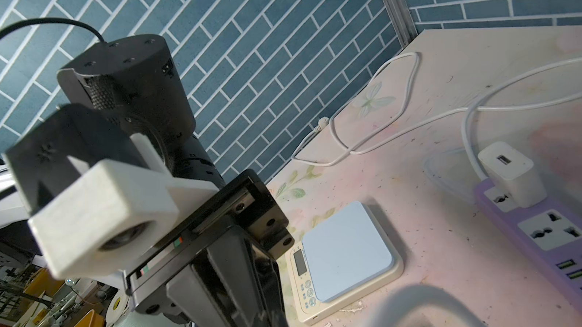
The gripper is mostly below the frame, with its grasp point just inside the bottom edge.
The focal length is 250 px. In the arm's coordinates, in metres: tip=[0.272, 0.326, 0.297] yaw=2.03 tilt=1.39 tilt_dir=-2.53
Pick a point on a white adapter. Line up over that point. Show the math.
White adapter: at (511, 170)
Going straight down, the gripper lands at: (264, 322)
Offset right in the image ≈ 0.163 m
Offset up in the image ≈ 0.158 m
Image right, in the arm's axes = (cos(yaw), sin(yaw)) = (cos(2.03), sin(2.03)) = (-0.443, 0.896)
Image up, in the arm's axes = (-sin(yaw), cos(yaw)) = (-0.896, -0.443)
Move = offset right × image right + offset up × image up = 0.163 × (-0.443, 0.896) + 0.158 × (-0.896, -0.443) = (-0.214, 0.076) m
Goal = tip + move = (0.272, 0.326) + (-0.214, 0.076) = (0.058, 0.402) m
Distance to move = √((-0.214)² + 0.076²) = 0.227 m
Lined up before the move (within 0.02 m)? 0.227 ≥ 0.02, so no
